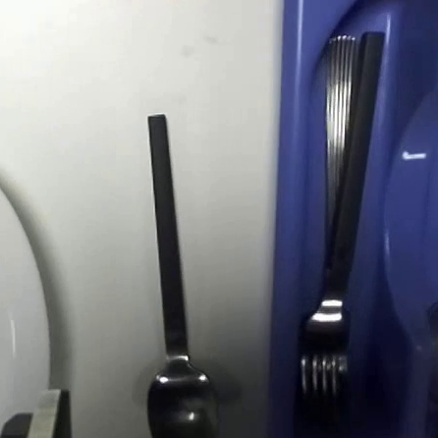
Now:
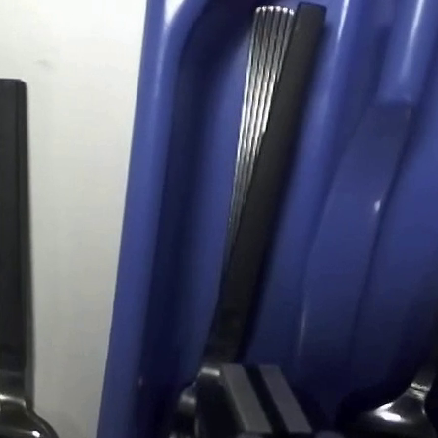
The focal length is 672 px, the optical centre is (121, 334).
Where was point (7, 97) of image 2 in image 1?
[156, 130]
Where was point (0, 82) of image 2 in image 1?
[151, 119]
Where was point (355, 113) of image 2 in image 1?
[409, 101]
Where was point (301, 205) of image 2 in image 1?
[375, 169]
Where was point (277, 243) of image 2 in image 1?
[362, 198]
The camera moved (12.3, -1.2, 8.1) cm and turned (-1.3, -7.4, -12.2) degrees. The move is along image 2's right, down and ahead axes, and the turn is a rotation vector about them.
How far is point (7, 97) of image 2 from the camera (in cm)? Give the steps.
Same point in image 1: (156, 130)
Lens distortion: small
Without the rotation = (156, 130) rotated by (1.3, 7.4, 12.2) degrees = (290, 131)
Disparity in x = 290 - 7 = 283 px
Pixels from centre = 290 - 121 = 169 px
Depth = (focal length · move right - pixels from centre · move ahead) / disparity = (672 · 12.3 - 169 · 8.1) / 283 = (8265.6 - 1368.9) / 283 = 6896.7 / 283 = 24.4 cm
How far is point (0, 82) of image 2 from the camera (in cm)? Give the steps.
Same point in image 1: (151, 119)
Lens distortion: small
Without the rotation = (151, 119) rotated by (1.3, 7.4, 12.2) degrees = (287, 119)
Disparity in x = 287 - 0 = 287 px
Pixels from centre = 287 - 121 = 166 px
Depth = (focal length · move right - pixels from centre · move ahead) / disparity = (672 · 12.3 - 166 · 8.1) / 287 = (8265.6 - 1344.6) / 287 = 6921 / 287 = 24.1 cm
